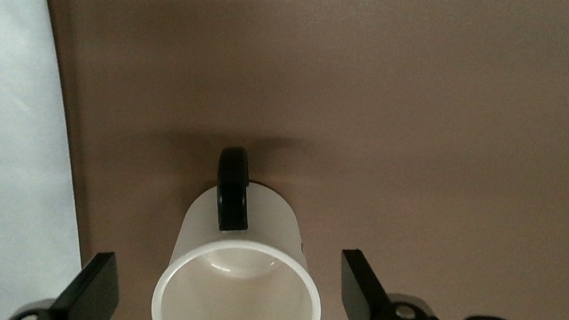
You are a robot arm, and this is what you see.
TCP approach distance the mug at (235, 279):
0.131m
